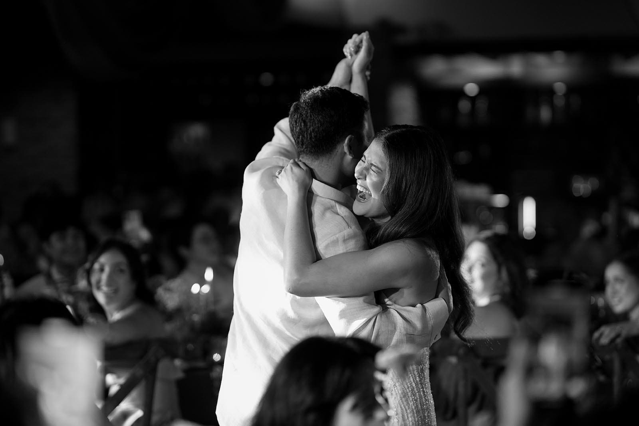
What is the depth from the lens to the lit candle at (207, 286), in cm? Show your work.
Edge pixels: (207, 267), (206, 310)
Real span parallel to the image plane ≈ 21.3 cm
Span in the image = sqrt((207 - 206)^2 + (310 - 267)^2) = 43 px
Focal length ≈ 840 px
Depth = focal length * real span / span in the image = 840 * 21.3 / 43 = 416.1 cm
